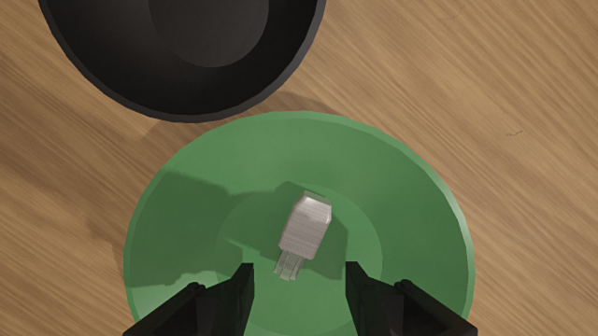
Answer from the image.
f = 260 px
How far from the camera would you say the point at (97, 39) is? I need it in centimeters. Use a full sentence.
The camera sees the point at (97, 39) at a depth of 10.5 cm.
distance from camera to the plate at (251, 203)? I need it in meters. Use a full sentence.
The plate at (251, 203) sits 0.135 m from the camera.
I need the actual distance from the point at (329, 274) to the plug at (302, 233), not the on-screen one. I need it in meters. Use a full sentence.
The distance separating the point at (329, 274) and the plug at (302, 233) is roughly 0.036 m.
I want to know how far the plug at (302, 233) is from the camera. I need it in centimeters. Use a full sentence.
The distance between the lens and the plug at (302, 233) is 12.2 cm.
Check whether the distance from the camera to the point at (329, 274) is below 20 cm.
yes
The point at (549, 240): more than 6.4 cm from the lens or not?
yes
